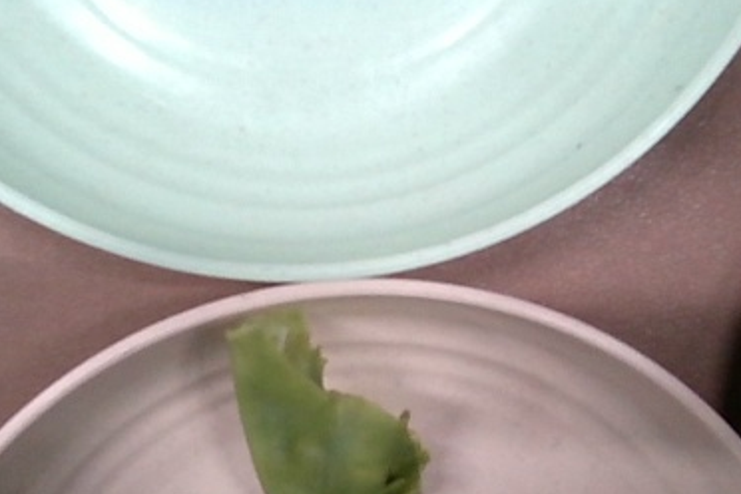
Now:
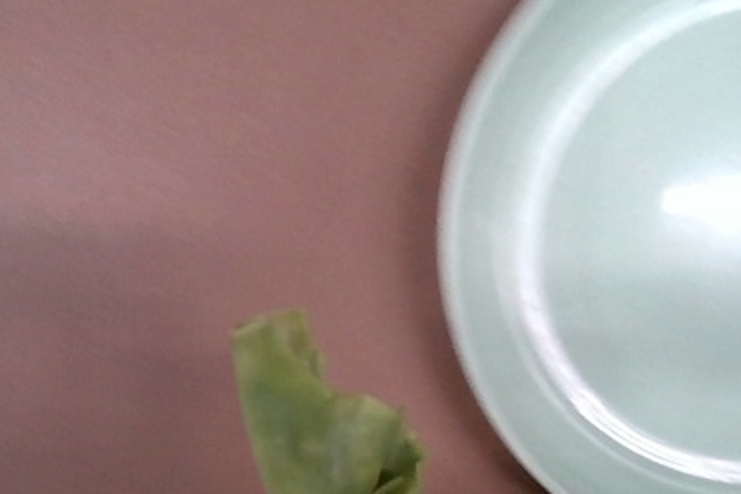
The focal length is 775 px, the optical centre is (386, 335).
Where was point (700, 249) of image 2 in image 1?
out of view
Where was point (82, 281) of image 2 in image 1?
out of view
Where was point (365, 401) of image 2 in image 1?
moved
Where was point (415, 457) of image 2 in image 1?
moved
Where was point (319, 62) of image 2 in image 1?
out of view
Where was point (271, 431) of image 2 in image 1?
moved
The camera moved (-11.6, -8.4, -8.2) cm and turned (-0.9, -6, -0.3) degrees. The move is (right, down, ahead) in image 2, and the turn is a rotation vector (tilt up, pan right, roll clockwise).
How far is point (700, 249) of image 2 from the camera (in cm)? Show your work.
Match in image 1: out of view, so can't triangulate
Depth by eye ≈ 23.2 cm
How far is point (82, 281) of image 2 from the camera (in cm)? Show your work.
Match in image 1: out of view, so can't triangulate
Depth by eye ≈ 24.8 cm
